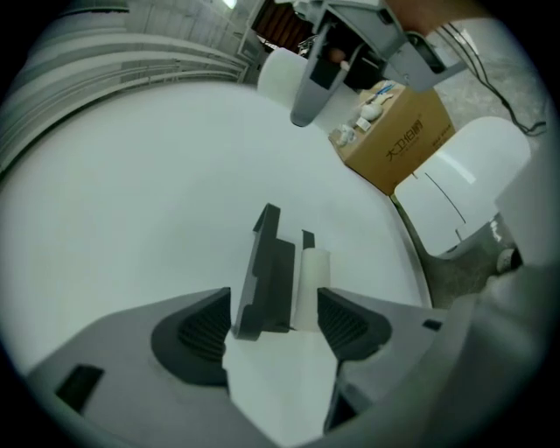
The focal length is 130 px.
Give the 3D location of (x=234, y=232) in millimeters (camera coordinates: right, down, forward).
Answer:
(-90, 18, 251)

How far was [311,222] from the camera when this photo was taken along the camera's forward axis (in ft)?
1.159

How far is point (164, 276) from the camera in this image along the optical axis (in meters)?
0.160

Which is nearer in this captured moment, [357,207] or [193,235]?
[193,235]

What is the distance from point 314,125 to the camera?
129.3 centimetres

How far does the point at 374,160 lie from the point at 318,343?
100.7 centimetres

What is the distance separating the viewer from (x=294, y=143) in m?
0.659

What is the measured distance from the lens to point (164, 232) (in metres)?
0.193

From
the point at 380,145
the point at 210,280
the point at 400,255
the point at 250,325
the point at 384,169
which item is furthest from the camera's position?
the point at 384,169

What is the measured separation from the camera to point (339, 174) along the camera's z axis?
65.5 centimetres

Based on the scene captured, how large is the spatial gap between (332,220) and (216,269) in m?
0.348

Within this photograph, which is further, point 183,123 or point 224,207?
point 183,123

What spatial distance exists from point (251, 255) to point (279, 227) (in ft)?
0.320

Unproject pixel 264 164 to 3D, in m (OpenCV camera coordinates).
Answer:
(-0.052, -0.201, 0.423)

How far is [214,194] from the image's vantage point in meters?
0.279

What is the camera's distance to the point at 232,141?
43.3 cm

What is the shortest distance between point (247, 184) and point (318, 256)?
0.866ft

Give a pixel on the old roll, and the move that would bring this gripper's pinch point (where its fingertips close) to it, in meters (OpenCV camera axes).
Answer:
(312, 284), offset (0.033, 0.024, 0.044)

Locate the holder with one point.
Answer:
(266, 276)
